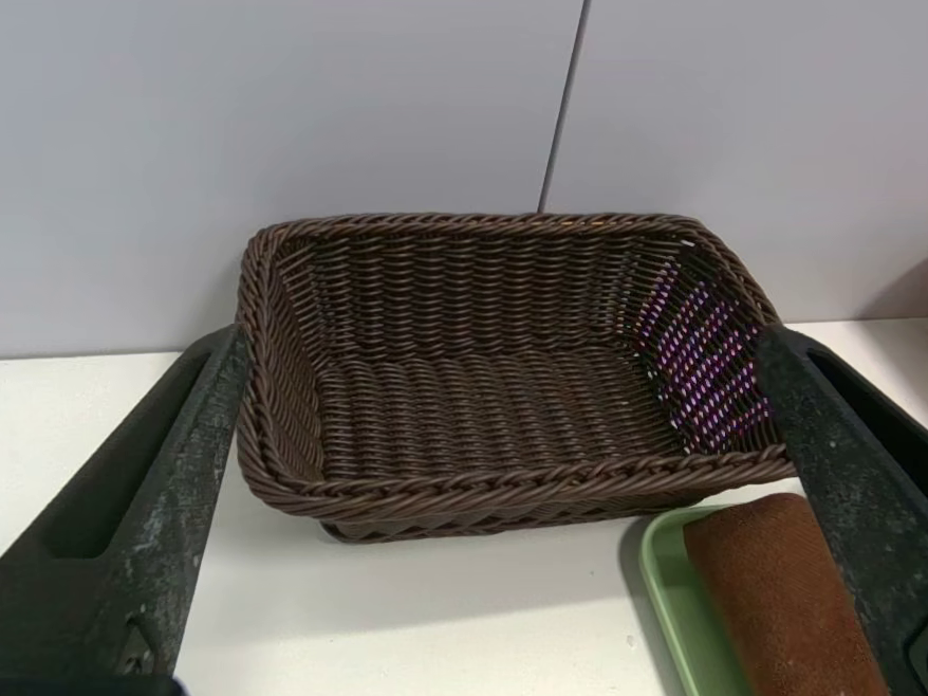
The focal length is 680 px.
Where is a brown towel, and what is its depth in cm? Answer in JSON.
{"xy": [760, 557], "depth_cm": 33.7}
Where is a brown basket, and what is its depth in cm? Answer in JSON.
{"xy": [502, 372], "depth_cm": 47.2}
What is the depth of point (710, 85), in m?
0.392
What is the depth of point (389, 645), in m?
0.346
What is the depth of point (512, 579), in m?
0.376
